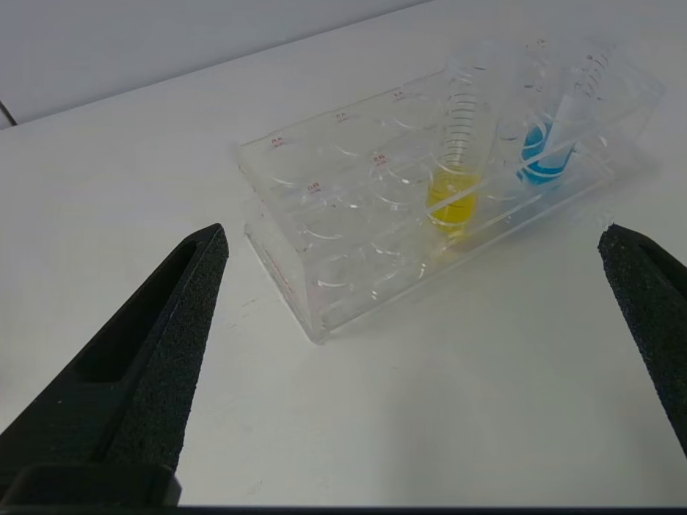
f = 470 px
measured depth of the surface at 683,260 (centimeters)	29
the surface at 398,25 distance from the surface at 683,260 (centimeters)	31
range to the surface at 246,39 (centimeters)	40
